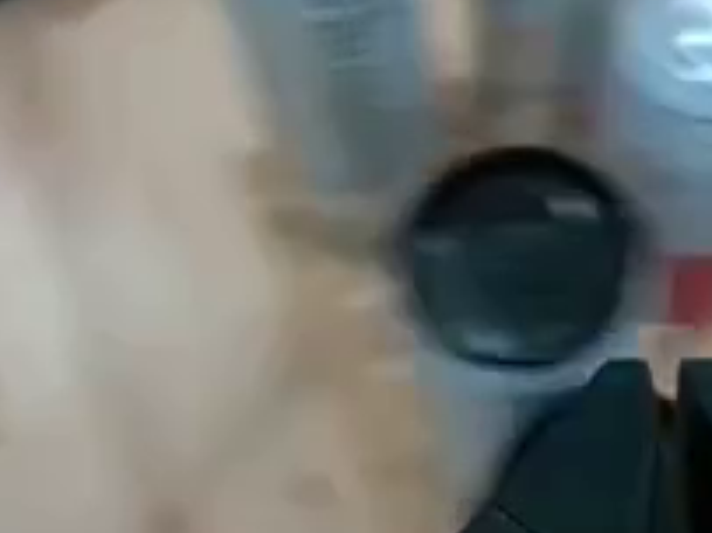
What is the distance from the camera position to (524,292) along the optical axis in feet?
0.771

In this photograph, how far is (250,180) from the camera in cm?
64.8

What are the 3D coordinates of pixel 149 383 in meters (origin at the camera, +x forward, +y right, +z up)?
(0.597, -0.098, -0.057)

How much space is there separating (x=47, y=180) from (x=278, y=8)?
0.391 m

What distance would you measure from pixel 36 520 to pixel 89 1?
319 mm

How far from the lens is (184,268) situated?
2.054 feet

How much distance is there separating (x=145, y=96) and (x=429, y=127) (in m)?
0.348

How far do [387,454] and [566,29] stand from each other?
0.270 m

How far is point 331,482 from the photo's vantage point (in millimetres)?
560

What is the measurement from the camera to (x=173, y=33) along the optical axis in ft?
2.318

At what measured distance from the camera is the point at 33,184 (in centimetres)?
66.4

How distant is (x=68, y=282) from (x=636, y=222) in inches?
17.37

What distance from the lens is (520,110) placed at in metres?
0.397

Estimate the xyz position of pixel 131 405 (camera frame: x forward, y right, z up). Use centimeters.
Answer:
(59.2, -10.5, -6.7)

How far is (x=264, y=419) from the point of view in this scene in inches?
22.80

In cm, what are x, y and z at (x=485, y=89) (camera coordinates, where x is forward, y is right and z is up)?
(39.9, 4.6, 6.2)

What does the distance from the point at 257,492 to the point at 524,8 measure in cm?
29.8

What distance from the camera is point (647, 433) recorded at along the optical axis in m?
0.085
